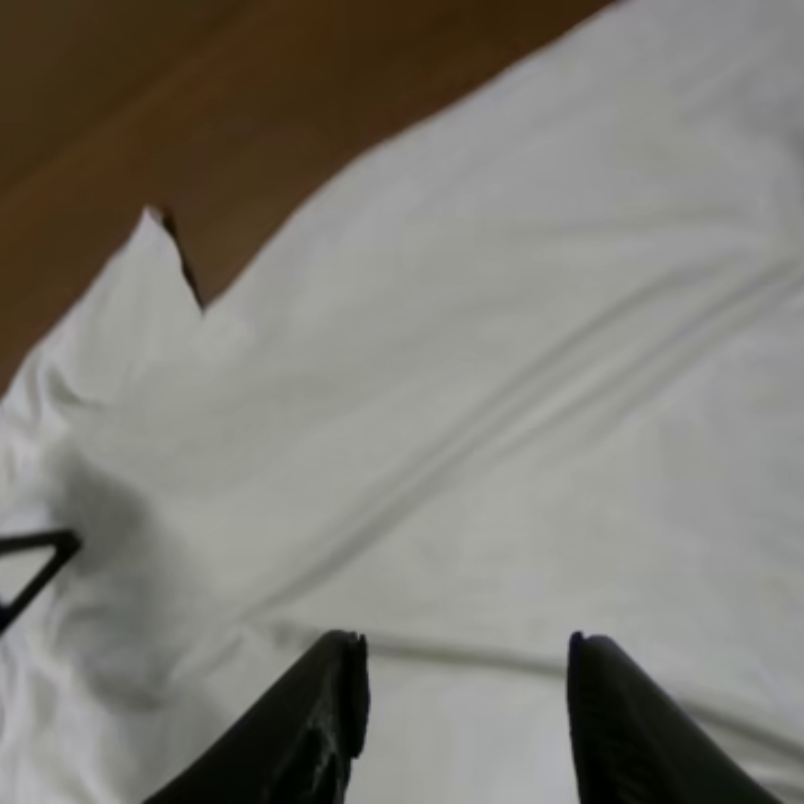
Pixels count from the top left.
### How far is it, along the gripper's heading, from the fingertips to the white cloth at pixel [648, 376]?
roughly 20.9 cm

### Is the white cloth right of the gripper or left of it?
right

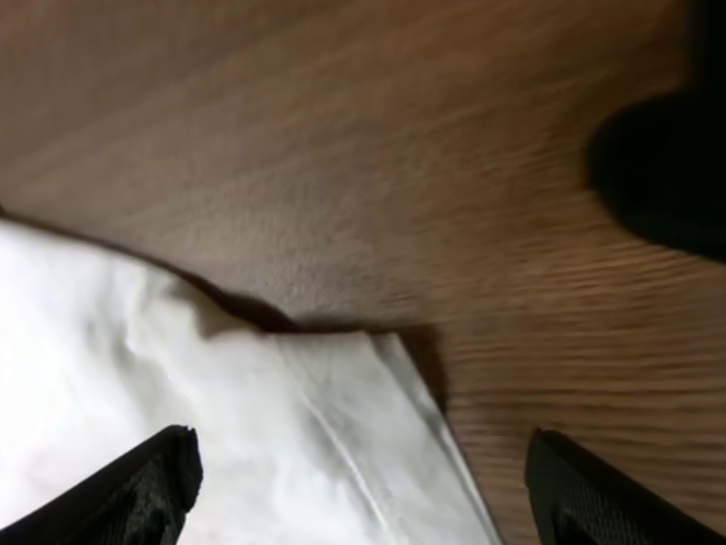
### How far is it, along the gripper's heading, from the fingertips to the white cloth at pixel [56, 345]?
roughly 10.0 cm

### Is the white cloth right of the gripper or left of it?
left

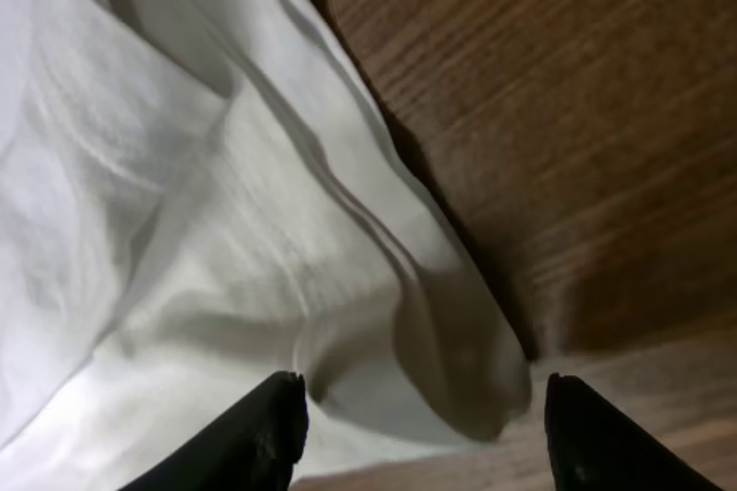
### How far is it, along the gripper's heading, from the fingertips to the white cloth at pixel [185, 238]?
roughly 4.0 cm

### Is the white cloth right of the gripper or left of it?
left

